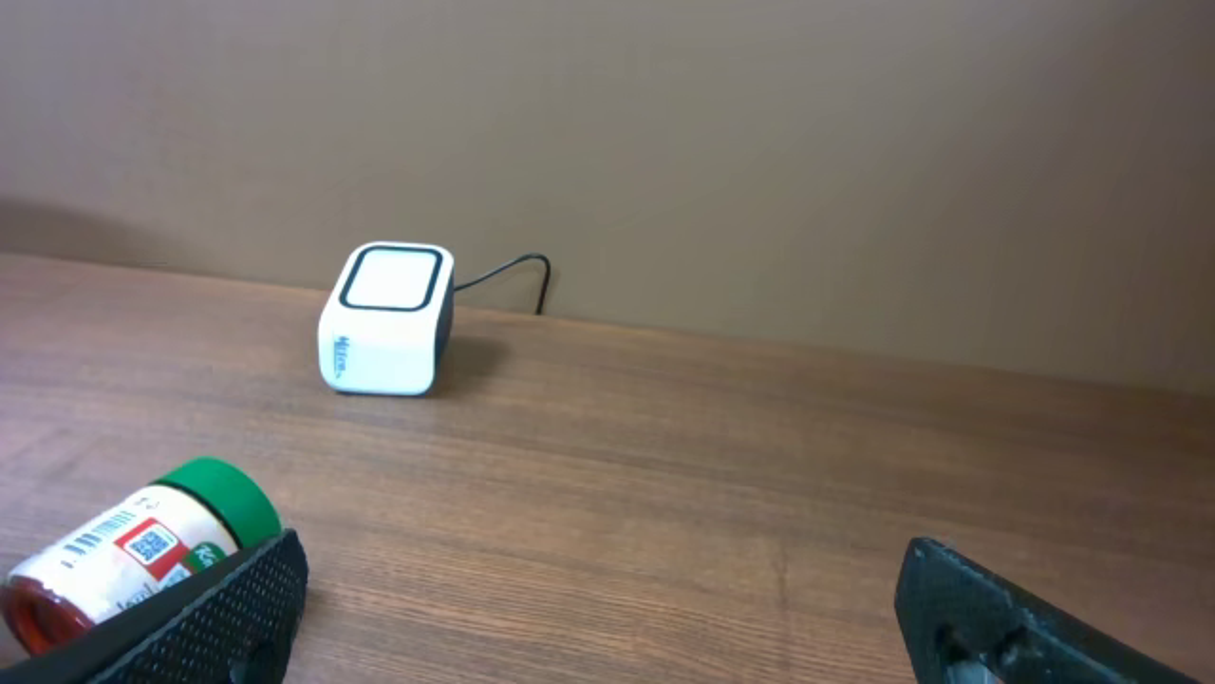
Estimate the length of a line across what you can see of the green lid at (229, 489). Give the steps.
Physical size ≈ 2.2 cm
Edge pixels: (213, 512), (242, 472)
Size in the image = √((242 - 213)² + (512 - 472)²) = 49 px
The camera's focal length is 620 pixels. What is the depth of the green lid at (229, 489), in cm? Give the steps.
Distance = focal length · physical size / size in the image = 620 · 2.2 / 49 = 27.8 cm
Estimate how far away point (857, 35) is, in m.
0.499
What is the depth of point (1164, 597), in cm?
35.5
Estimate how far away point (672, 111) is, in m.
0.543
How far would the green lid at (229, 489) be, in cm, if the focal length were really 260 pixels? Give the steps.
Distance = focal length · physical size / size in the image = 260 · 2.2 / 49 = 11.7 cm
